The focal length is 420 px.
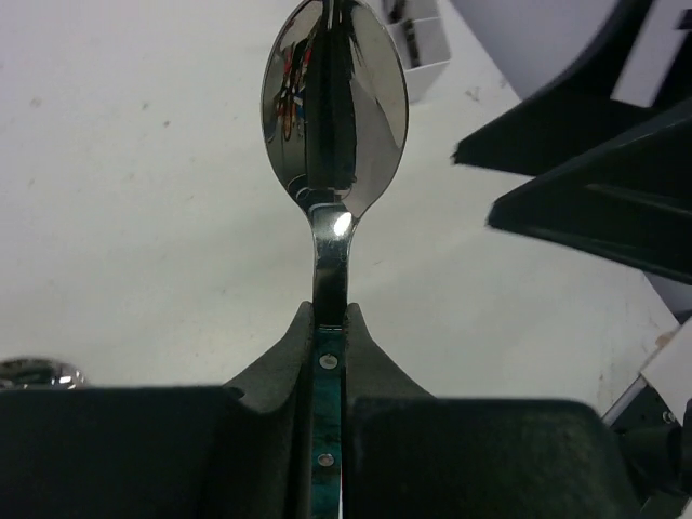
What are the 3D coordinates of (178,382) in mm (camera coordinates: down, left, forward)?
(94, 137, 331)

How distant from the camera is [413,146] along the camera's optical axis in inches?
21.12

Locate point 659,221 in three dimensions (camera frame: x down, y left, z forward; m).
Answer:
(-0.015, -0.107, 0.146)

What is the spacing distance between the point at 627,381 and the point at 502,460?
0.604 metres

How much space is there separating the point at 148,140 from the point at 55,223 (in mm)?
115

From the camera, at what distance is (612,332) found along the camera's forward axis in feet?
1.775

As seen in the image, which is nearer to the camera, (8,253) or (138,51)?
(8,253)

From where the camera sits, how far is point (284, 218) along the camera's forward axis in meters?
0.425

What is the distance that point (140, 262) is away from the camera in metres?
0.355

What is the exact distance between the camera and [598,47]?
0.716 feet

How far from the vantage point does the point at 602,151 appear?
14.5 centimetres

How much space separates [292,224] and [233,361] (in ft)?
0.483

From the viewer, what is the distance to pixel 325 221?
132 millimetres

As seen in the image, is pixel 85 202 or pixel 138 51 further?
pixel 138 51

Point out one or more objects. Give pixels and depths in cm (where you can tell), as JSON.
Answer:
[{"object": "bowl", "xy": [336, 108], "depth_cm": 12.3}, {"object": "handle", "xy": [327, 411]}]

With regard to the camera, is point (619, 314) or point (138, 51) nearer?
point (138, 51)

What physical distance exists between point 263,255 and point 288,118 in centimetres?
28.4

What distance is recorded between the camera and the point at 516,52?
702 millimetres
